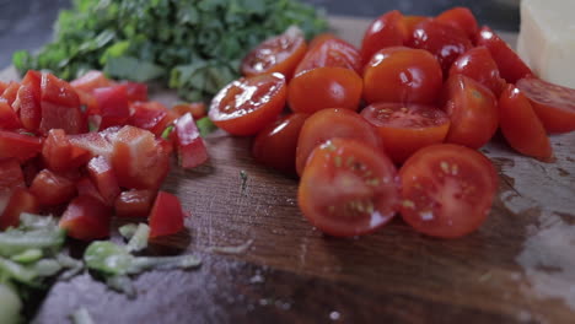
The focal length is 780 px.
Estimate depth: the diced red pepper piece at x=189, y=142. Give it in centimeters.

26.4cm

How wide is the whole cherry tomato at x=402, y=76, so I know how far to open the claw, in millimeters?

26mm

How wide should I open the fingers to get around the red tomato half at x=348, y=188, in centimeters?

2.8cm

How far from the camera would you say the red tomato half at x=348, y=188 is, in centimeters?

21.9cm

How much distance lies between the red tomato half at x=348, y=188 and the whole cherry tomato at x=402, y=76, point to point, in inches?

2.3in

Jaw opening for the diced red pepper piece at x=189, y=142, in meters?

0.009m

